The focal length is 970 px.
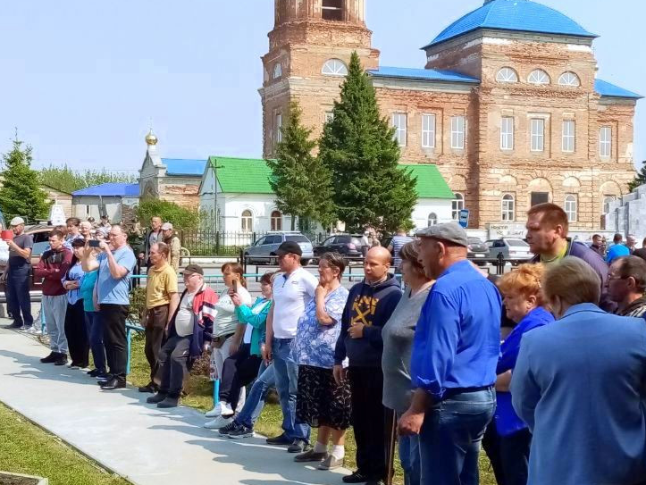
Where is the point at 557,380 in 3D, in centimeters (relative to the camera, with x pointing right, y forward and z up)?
(97, 394, -57)

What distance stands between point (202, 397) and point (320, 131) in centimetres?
5260

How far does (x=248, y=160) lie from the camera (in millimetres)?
64614

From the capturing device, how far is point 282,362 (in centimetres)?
903

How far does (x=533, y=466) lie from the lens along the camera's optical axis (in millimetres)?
4039

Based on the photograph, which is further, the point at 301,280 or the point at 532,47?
the point at 532,47

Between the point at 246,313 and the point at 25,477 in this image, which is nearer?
the point at 25,477

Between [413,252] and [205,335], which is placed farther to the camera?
[205,335]

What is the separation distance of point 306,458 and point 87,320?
542cm

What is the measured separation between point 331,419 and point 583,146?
211ft

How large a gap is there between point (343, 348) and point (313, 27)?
57.5 m

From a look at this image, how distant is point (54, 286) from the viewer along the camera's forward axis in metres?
13.6

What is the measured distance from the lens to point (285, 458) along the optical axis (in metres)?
8.57

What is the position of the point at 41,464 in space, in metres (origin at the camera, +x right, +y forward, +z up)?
(-2.40, 8.24, -1.89)

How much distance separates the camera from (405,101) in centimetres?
6625

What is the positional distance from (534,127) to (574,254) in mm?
63392

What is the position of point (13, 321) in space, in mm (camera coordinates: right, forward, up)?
(-5535, 17389, -1428)

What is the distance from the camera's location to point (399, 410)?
228 inches

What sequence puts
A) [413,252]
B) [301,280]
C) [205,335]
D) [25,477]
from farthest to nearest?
[205,335] > [301,280] > [25,477] > [413,252]

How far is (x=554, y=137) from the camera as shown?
224 feet

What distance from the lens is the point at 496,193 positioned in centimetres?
6732

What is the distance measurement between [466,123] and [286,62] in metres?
13.4

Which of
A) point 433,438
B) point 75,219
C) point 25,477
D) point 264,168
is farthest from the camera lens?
point 264,168
